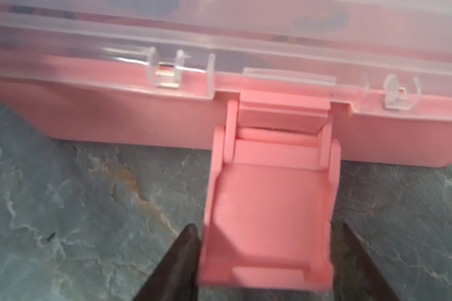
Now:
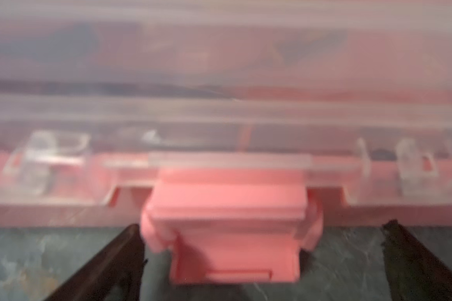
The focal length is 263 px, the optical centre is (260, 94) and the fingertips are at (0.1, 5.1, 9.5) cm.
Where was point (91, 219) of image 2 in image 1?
[164, 132]
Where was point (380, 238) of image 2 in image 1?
[364, 167]
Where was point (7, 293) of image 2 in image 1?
[95, 177]
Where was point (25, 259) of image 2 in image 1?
[105, 156]
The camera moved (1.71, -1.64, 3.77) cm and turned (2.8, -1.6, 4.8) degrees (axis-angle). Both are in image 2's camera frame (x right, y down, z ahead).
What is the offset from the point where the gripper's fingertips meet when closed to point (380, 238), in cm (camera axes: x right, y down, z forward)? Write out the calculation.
Same point in image 1: (364, 167)
Lens distortion: small
Without the rotation = (364, 167) rotated by (-2.8, 1.6, -4.8) degrees = (381, 172)
Parallax in y = 172 - 238 = -66 px
Pixels from centre = 172 - 94 = 78 px
Depth = (focal length * move down - pixels from centre * move ahead) / parallax = (263 * (-1.64) - 78 * 3.77) / (-66) = (-431.32 - 294.06) / (-66) = -725.38 / (-66) = 11.0 cm
Right of the camera ≈ 5.0 cm
Down from the camera ≈ 5.7 cm
From the fingertips = (right, down, depth) - fingertips = (5.0, 5.7, 11.0) - (0.1, 5.1, 9.5) = (4.9, 0.6, 1.5) cm
Between the fingers? maybe
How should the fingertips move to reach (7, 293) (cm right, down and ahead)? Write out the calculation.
Same point in image 1: (95, 177)
Lens distortion: small
Without the rotation = (95, 177) rotated by (-2.8, 1.6, -4.8) degrees = (110, 203)
Parallax in x = 110 - 7 = 103 px
Pixels from centre = 110 - 260 = -150 px
Depth = (focal length * move right - pixels from centre * move ahead) / parallax = (263 * 1.71 - (-150) * 3.77) / 103 = (449.73 - (-565.5)) / 103 = 1015.23 / 103 = 9.9 cm
Right of the camera ≈ -9.6 cm
Down from the camera ≈ 7.0 cm
From the fingertips = (right, down, depth) - fingertips = (-9.6, 7.0, 9.9) - (0.1, 5.1, 9.5) = (-9.7, 1.9, 0.4) cm
Between the fingers? no
